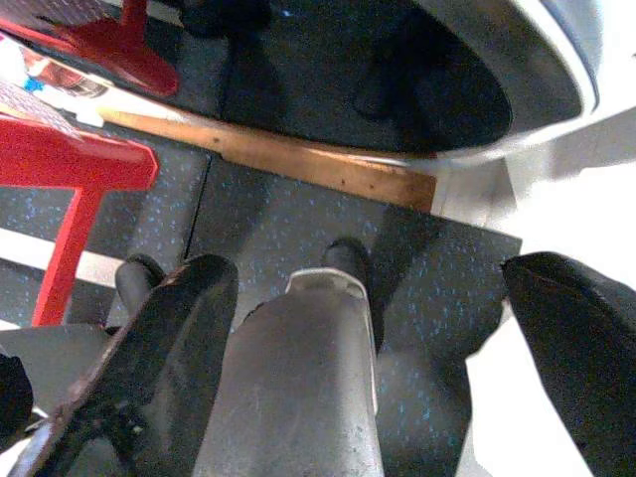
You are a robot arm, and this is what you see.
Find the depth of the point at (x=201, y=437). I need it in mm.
74 mm, roughly.

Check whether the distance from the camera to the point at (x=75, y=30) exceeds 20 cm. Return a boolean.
True

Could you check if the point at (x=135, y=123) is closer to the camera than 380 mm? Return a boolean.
False

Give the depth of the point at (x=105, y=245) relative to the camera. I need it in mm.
Its depth is about 616 mm.

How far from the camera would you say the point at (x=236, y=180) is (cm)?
Somewhere near 60.6 cm.

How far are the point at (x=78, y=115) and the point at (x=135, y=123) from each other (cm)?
Around 8.6 cm.

